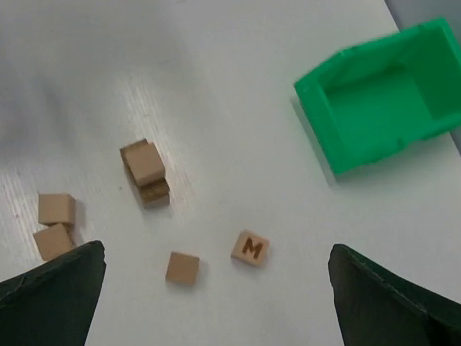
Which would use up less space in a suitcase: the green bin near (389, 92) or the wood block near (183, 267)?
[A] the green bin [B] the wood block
B
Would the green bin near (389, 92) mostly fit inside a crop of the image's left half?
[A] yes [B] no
B
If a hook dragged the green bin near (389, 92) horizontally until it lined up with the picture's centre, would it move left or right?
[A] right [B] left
B
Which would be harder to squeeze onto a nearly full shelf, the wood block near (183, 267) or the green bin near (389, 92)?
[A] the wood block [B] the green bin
B
